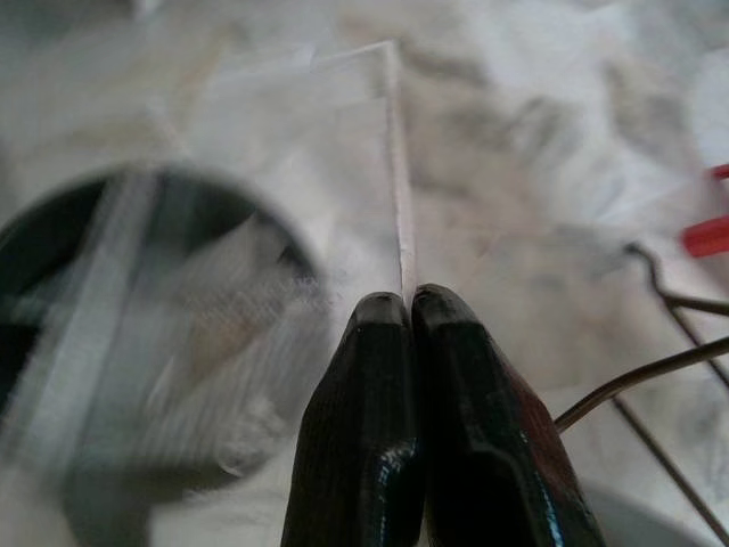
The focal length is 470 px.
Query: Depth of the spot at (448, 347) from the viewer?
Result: 0.069 meters
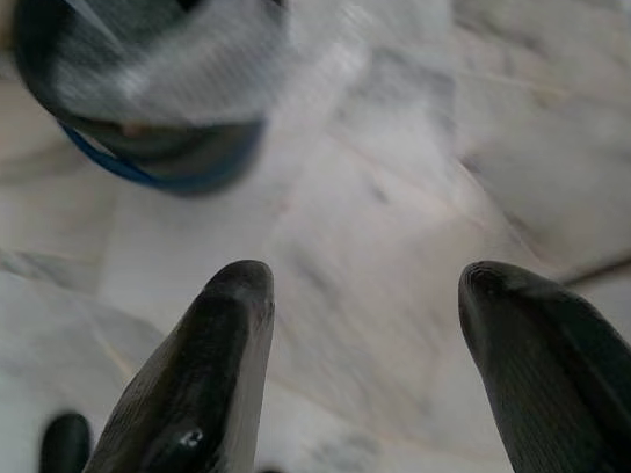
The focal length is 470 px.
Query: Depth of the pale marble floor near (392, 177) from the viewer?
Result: 0.769 meters
